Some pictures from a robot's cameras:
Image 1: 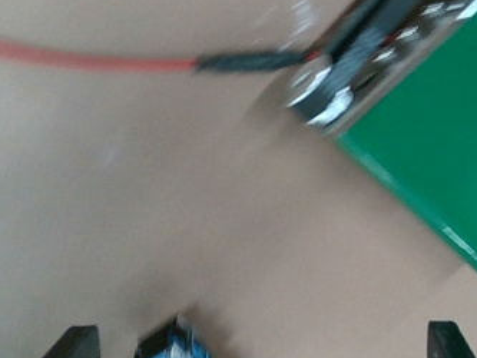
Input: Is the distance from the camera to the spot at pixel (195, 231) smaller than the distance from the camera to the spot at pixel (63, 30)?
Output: no
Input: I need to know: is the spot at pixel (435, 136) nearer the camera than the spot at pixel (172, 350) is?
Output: yes
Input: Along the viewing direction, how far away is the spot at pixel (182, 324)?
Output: 374 mm
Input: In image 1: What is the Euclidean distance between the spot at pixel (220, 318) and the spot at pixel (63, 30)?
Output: 205 mm
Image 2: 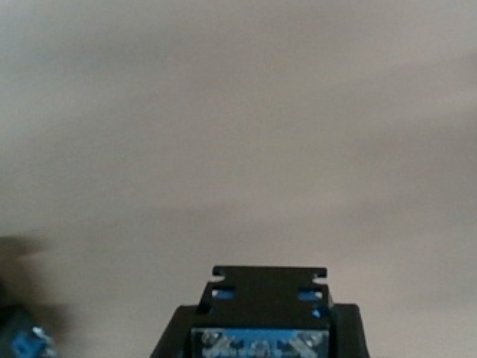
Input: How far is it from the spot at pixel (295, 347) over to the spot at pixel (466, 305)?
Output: 142 mm
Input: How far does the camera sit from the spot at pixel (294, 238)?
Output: 246 mm
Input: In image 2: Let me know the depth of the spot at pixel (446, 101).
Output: 210 mm
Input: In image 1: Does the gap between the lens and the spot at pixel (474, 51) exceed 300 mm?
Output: no
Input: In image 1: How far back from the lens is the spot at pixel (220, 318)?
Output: 379 mm
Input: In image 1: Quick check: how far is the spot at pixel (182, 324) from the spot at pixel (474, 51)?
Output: 249 mm
